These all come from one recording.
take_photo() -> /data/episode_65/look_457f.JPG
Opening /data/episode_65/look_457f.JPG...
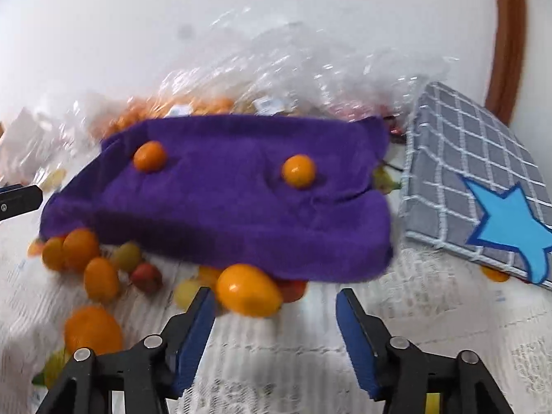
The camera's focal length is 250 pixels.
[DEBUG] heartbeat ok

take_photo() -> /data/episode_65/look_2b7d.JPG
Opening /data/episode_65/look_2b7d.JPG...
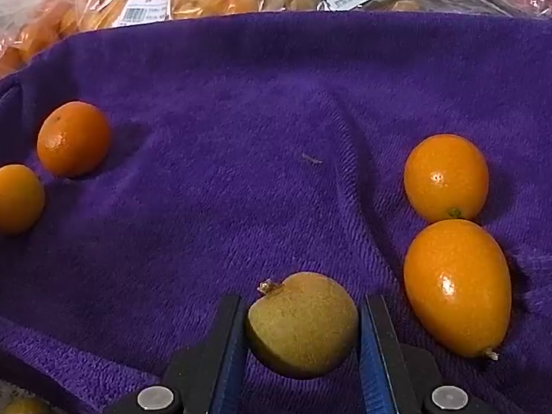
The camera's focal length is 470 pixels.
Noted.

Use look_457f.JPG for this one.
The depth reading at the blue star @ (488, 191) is 21.4 cm.
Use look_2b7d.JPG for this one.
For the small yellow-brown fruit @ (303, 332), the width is 2.7 cm.
